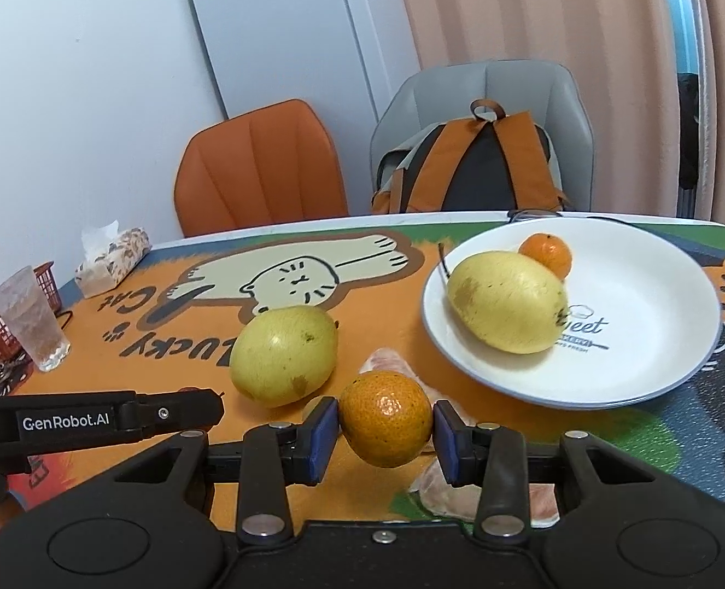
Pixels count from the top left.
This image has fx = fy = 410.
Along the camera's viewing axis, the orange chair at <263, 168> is 1085 mm out.
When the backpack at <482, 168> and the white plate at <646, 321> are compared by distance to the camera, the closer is the white plate.
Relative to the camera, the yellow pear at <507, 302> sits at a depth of 219 mm.
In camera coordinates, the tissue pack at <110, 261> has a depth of 571 mm.
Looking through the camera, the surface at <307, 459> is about 92 mm away.
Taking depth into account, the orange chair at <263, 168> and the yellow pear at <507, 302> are 1004 mm apart.
